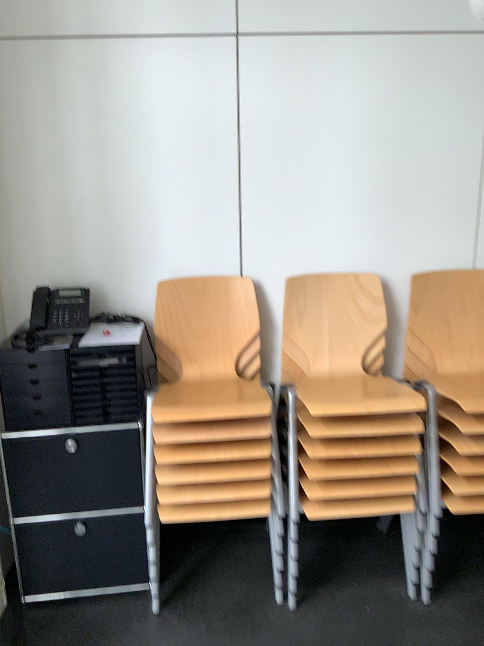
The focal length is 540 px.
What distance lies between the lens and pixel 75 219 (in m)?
2.19

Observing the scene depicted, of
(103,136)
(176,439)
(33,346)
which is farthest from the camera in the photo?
(103,136)

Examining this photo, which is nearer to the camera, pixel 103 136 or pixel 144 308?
pixel 103 136

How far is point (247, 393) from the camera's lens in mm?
2066

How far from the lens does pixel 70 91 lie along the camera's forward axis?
2.08 meters

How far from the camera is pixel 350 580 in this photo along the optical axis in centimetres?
222

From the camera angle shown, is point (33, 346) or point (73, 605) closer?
point (33, 346)

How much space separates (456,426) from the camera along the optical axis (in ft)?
6.57

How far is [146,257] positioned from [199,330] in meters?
0.38

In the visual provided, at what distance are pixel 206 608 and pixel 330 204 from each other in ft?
5.50

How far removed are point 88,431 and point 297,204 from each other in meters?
1.20

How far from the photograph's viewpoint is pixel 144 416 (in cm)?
206

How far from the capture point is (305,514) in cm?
200

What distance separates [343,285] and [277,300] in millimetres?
279

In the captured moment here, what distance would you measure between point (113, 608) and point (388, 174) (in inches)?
80.4

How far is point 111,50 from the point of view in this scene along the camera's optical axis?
2.05 meters

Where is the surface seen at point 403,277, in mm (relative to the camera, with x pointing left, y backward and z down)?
(-692, -2287, -163)

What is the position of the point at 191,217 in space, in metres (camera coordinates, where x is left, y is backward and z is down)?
(0.20, -2.20, -0.41)

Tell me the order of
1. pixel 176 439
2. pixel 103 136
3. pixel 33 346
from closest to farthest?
pixel 176 439, pixel 33 346, pixel 103 136

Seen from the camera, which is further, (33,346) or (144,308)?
(144,308)

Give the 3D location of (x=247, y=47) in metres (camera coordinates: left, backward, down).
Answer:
(-0.02, -2.06, -1.03)

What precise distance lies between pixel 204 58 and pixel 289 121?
406mm

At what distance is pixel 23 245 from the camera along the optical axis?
2.21 meters
